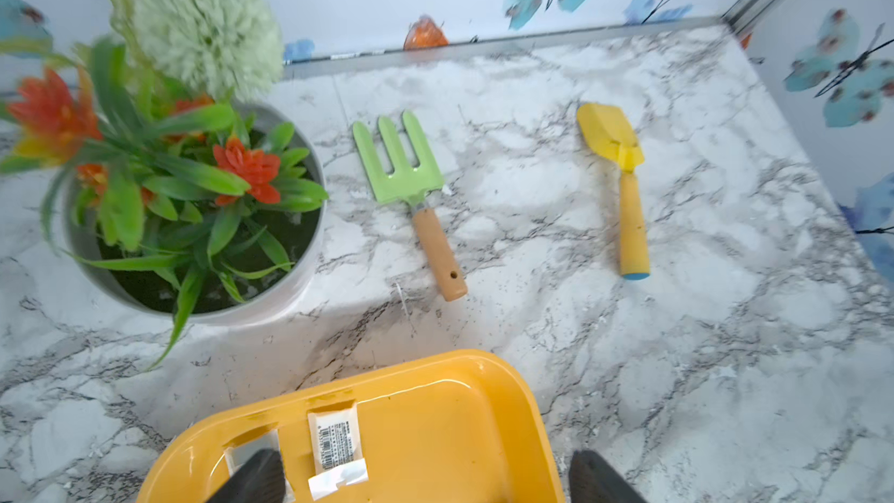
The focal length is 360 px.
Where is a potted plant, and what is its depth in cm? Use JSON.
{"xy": [189, 179], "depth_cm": 13.5}
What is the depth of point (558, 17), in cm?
44.8
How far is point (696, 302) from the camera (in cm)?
37.3
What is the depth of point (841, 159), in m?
0.493
